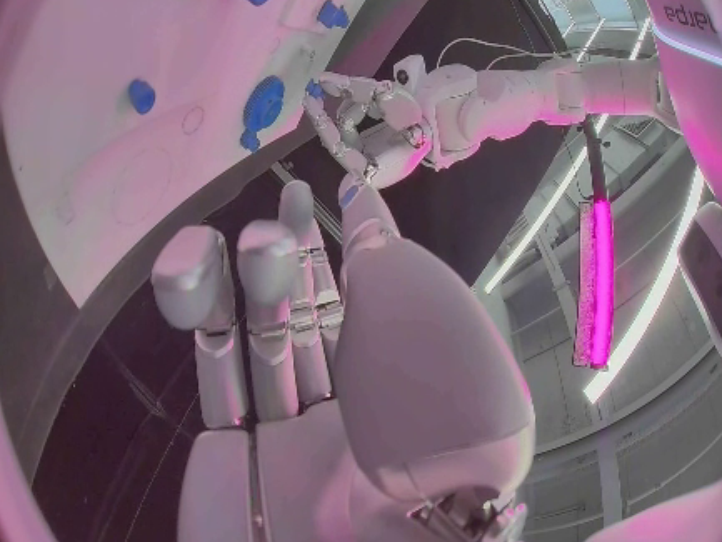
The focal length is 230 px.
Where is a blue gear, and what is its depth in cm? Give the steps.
Position in the image: (264, 104)
Endpoints: (243, 147), (277, 78)
Span in the image = √((277 − 243)² + (147 − 78)²) = 77 px
Physical span ≈ 7.9 cm
Distance from the camera = focal length × physical span ÷ span in the image = 230 × 7.9 ÷ 77 = 23.6 cm
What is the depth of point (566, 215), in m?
2.744
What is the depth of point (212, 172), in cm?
23.1
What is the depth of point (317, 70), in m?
0.315
